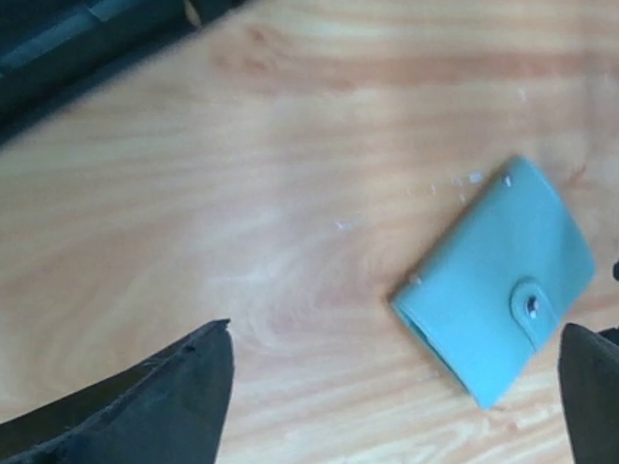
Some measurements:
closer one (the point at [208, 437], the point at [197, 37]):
The point at [208, 437].
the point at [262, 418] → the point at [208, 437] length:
13.6 cm.
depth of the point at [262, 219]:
25.9 cm.
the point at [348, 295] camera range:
27.7 cm.
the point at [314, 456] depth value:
27.1 cm.
